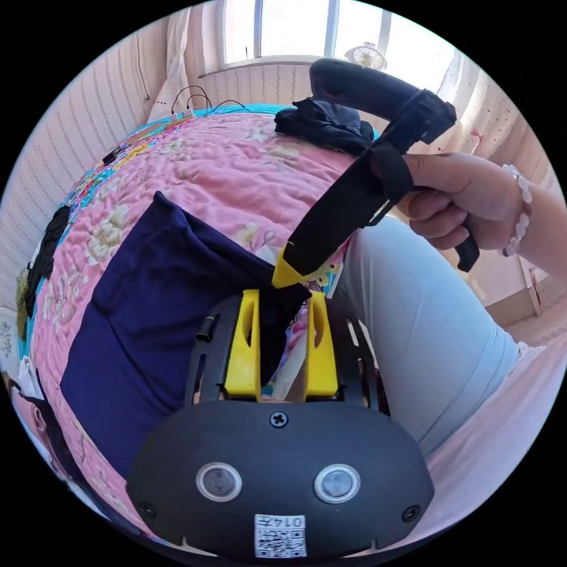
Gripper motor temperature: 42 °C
<question>Please verify whether the lens is less than 10 centimetres from the spot at pixel (309, 417). Write 1 for yes and 0 for no.</question>
<answer>1</answer>
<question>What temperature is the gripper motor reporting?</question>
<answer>The gripper motor is reporting 42 °C.</answer>
<question>I want to know how far the navy shirt at pixel (147, 319) is from the camera. Measure in centimeters. Leave out the unit.</question>
<answer>17.9</answer>
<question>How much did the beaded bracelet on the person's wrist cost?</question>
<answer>Can't tell from the photo</answer>
<question>distance camera the pink quilt at pixel (224, 171)
Measure in centimeters. Leave out the unit.</question>
<answer>27.8</answer>
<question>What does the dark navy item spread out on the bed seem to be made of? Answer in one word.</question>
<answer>Fabric</answer>
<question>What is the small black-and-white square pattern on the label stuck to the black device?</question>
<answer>A QR code</answer>
